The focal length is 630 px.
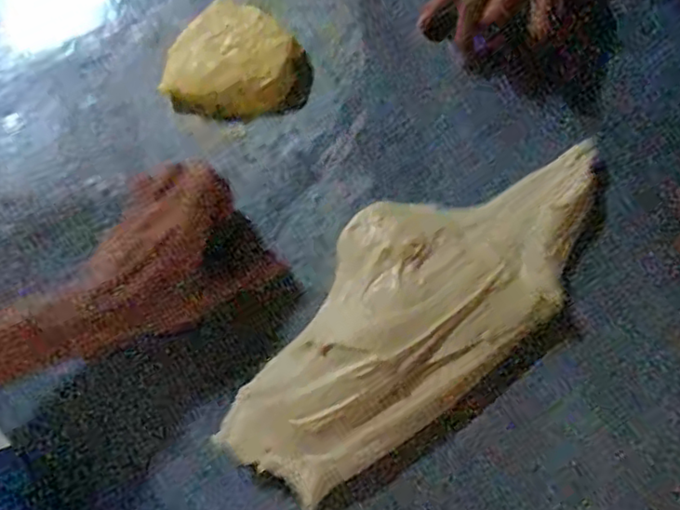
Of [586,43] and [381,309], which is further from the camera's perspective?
[586,43]

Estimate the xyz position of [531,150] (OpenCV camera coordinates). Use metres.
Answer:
(0.154, -0.084, 0.495)

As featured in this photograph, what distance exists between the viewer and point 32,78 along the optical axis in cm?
51.3

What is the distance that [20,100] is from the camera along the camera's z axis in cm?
50.9

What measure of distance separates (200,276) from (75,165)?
145mm

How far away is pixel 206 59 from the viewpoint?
497 millimetres

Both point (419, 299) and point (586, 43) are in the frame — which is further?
point (586, 43)

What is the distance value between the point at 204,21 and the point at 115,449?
1.086ft

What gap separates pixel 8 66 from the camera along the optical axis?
0.521 m

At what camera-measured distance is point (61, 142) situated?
1.636ft

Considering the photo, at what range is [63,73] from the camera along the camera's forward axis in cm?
51.1

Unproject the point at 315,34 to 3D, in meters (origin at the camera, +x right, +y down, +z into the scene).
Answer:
(-0.020, -0.184, 0.525)

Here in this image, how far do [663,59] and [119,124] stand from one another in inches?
17.00

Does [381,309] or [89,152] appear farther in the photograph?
[89,152]

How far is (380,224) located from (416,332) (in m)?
0.087

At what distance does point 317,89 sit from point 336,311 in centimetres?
18.7

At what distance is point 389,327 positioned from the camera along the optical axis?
1.425 ft

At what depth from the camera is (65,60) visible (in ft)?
1.693

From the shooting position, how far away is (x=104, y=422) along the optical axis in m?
0.441

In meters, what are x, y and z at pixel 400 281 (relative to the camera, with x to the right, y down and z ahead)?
(0.043, 0.019, 0.445)

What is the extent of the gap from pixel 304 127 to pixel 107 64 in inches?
6.63
